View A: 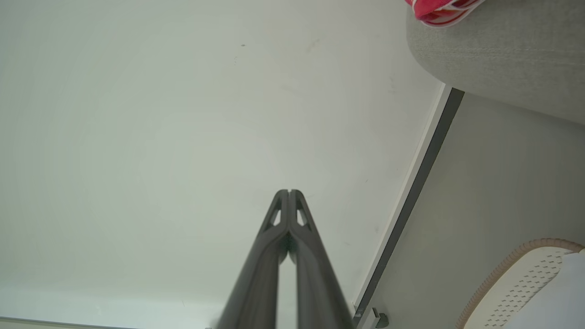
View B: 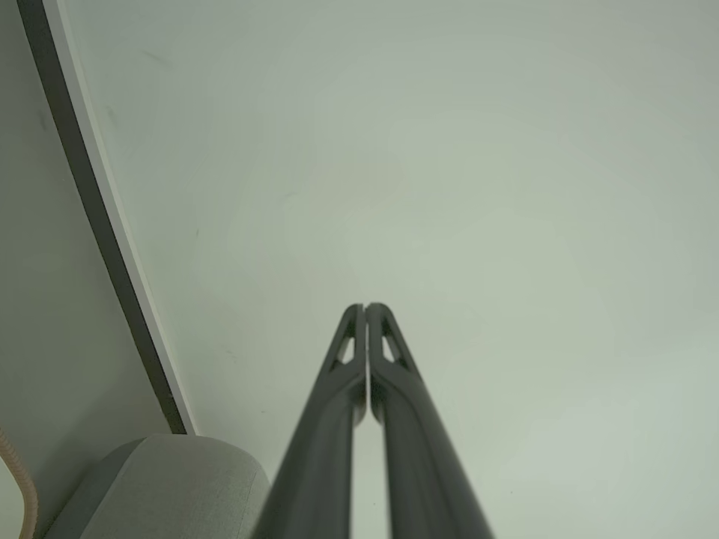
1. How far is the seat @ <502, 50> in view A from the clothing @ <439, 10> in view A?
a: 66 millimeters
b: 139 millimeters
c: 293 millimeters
a
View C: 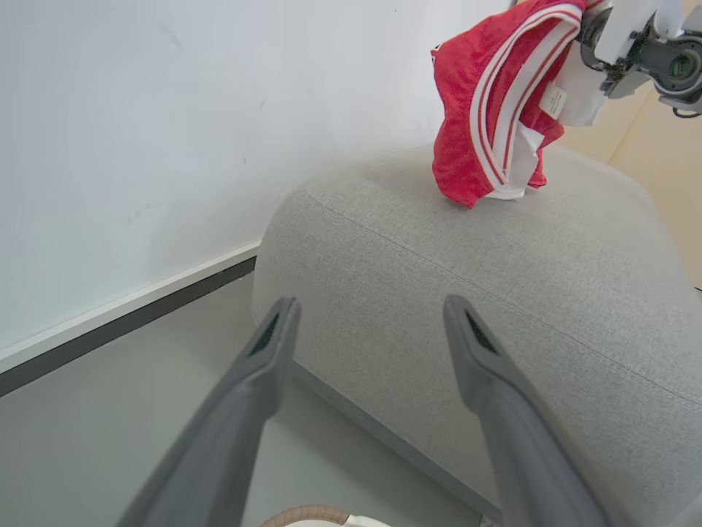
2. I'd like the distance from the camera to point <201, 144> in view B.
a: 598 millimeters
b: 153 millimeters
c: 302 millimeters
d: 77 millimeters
a
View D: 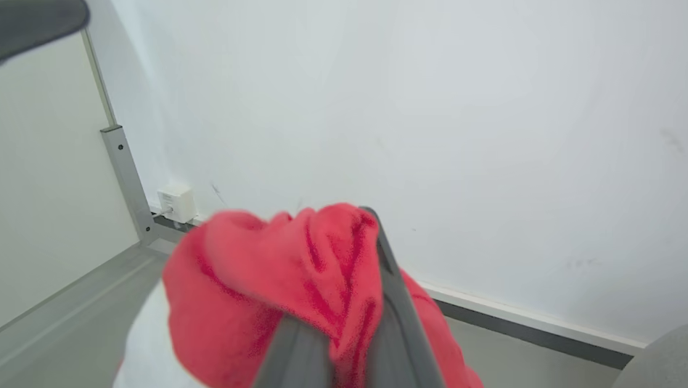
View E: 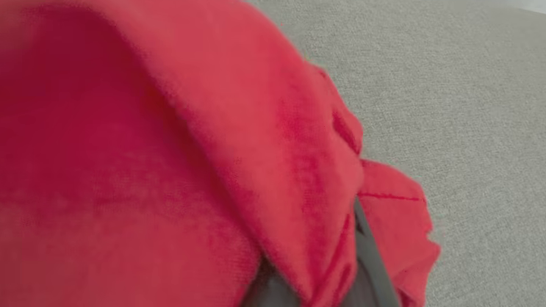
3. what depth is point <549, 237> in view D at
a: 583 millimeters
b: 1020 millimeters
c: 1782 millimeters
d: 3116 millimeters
a
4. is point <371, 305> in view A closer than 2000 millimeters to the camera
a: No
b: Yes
b
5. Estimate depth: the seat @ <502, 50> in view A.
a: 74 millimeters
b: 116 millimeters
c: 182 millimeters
c
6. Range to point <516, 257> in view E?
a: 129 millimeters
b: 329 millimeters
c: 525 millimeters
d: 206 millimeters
d
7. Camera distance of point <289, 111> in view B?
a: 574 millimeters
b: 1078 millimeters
a
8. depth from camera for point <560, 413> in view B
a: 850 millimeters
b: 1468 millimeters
a
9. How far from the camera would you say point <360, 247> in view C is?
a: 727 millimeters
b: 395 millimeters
b
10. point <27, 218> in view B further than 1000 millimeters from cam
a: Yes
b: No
b
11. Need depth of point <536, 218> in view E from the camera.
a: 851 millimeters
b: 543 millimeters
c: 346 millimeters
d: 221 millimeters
d
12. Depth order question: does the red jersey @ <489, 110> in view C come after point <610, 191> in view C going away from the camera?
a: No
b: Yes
a
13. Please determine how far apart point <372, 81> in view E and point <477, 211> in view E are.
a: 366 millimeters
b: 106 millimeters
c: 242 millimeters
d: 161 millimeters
b
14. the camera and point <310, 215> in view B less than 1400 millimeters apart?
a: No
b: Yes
b
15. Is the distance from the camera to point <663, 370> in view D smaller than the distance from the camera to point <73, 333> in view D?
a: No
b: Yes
b
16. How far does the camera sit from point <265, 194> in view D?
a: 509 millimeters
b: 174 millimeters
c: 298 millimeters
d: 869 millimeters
d
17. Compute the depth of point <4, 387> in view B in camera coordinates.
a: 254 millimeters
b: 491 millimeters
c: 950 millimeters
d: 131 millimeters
b
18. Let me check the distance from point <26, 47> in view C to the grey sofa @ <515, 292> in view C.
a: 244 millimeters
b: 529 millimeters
b
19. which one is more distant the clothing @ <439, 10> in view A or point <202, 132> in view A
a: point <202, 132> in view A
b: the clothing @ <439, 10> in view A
a
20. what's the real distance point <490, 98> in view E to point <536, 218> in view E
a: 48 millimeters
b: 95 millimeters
b
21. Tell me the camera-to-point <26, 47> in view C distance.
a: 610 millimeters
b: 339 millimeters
b
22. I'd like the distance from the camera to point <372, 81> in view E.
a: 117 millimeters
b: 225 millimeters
b
